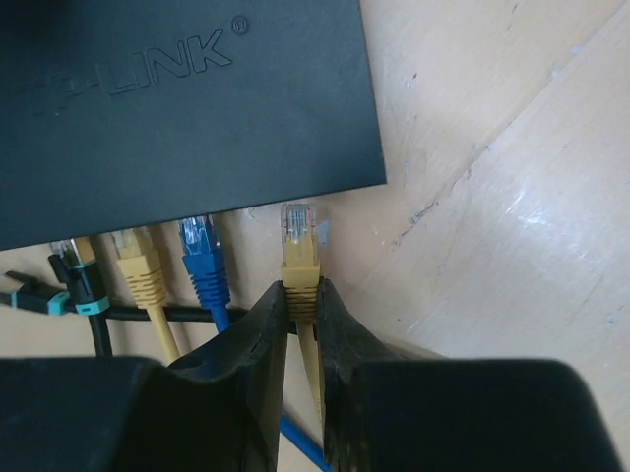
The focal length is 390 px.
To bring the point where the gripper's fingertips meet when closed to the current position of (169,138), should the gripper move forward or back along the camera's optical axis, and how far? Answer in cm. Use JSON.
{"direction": "back", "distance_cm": 1.9}

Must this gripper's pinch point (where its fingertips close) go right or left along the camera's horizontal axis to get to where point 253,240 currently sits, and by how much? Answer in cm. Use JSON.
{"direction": "left", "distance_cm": 2.1}

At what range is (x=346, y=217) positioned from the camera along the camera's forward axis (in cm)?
15.1

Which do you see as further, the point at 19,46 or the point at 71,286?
the point at 71,286

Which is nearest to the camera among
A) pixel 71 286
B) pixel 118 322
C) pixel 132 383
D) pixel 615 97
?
pixel 132 383

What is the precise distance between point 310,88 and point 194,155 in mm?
45

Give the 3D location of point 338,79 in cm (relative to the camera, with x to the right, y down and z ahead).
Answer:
(0.6, -4.8, 11.7)

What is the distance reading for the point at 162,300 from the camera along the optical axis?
0.536ft

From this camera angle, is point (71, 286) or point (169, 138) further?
point (71, 286)

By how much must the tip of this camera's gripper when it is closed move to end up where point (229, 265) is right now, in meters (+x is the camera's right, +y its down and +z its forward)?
(-0.032, -0.008, 0.016)

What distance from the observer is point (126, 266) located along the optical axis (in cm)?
15.6

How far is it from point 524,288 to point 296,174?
95mm

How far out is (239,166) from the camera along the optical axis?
0.129 metres

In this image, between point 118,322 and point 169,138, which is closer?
point 169,138

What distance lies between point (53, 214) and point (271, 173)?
0.086 meters

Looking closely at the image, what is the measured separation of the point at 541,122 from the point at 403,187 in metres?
0.051

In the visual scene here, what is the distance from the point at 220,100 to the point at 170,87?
0.018 m

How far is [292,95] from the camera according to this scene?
12.0cm

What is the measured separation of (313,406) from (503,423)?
0.520 feet

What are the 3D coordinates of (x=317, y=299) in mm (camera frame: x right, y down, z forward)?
(0, 20, 127)

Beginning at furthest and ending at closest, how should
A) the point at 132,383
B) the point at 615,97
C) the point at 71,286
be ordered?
the point at 71,286 → the point at 615,97 → the point at 132,383

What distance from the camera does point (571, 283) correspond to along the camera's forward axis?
14.2 cm

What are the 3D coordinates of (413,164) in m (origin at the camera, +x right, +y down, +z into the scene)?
(0.035, -0.027, 0.142)

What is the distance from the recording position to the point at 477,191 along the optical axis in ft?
0.459

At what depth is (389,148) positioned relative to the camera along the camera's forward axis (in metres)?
0.142

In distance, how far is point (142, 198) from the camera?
0.450ft

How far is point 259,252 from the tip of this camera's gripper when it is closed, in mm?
26
